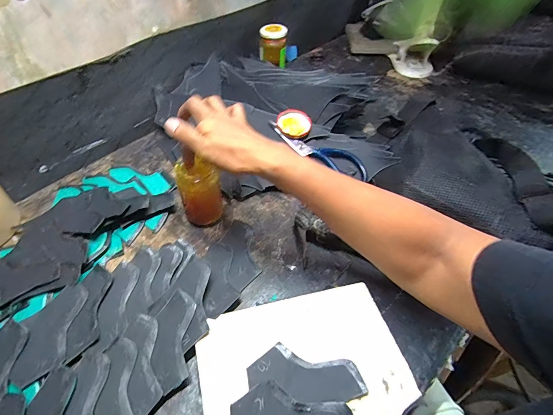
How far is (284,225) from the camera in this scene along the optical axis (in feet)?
1.625

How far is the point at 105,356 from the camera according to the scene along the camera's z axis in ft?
1.119

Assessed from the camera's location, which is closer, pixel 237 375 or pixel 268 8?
pixel 237 375

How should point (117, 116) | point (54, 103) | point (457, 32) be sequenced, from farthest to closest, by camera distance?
point (457, 32)
point (117, 116)
point (54, 103)

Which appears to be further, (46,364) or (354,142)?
(354,142)

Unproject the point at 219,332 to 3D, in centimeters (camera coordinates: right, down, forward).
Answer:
(-6.7, 14.6, 36.1)

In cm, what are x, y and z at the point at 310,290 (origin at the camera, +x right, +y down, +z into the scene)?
(4.4, 11.1, 42.8)

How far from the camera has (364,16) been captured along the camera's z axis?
0.993m

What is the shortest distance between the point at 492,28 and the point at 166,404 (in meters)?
1.004

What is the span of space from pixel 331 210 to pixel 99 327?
0.311 metres

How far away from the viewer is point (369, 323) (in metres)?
0.384

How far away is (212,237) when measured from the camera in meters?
0.478

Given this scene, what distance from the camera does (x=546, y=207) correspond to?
1.380 feet

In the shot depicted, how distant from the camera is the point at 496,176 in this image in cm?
47.1

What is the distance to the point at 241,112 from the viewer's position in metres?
0.406

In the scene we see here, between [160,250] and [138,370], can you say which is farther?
[160,250]

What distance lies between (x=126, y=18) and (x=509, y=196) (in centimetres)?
66.0

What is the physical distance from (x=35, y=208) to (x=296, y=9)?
0.762 meters

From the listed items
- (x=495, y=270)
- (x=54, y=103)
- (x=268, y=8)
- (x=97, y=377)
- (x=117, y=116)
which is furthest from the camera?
(x=268, y=8)

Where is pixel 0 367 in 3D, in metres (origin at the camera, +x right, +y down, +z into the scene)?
(-0.311, 0.180, 0.324)

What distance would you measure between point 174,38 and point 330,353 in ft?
2.050

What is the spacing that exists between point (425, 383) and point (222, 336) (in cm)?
23.0

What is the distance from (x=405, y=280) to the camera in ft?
1.168
